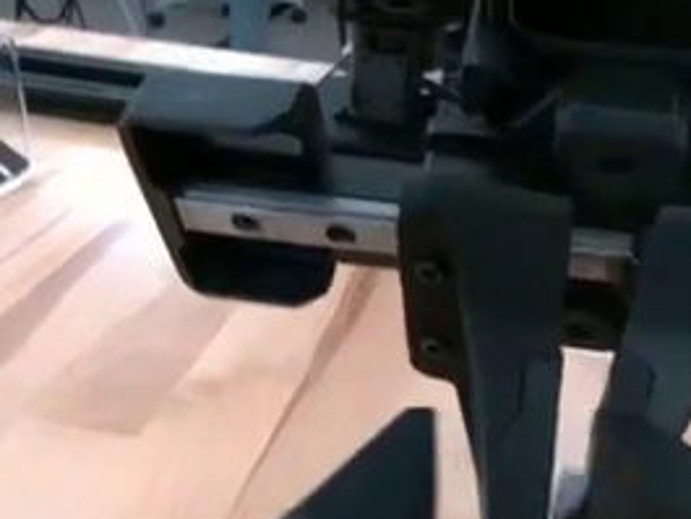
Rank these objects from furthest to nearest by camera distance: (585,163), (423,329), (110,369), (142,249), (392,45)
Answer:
(392,45), (142,249), (110,369), (423,329), (585,163)

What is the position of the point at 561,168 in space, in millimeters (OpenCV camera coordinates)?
(40, -17, 153)

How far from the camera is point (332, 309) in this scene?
394 mm

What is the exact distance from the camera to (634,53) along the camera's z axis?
0.15 meters

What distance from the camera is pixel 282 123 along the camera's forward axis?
0.523 feet

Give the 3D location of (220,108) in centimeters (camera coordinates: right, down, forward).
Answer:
(-2.2, -2.8, 16.1)

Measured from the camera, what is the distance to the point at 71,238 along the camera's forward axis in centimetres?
44.6

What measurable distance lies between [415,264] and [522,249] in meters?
0.02

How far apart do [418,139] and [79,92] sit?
23.2 cm

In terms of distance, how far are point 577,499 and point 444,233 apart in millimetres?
49

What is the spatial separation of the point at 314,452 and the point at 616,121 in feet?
0.65

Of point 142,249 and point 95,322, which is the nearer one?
point 95,322

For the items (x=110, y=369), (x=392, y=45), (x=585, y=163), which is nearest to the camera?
(x=585, y=163)

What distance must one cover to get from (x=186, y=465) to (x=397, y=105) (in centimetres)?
28.1

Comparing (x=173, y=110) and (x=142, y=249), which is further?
(x=142, y=249)

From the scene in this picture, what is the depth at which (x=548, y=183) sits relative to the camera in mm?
157

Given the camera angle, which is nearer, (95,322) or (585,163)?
(585,163)

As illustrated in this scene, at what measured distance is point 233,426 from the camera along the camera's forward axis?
323mm

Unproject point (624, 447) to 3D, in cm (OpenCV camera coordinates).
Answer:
(3.0, 2.0, 8.8)

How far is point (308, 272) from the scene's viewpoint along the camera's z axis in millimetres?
206

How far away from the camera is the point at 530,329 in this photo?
139 millimetres

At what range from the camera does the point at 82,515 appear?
0.935ft

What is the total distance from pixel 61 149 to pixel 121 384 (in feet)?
0.81
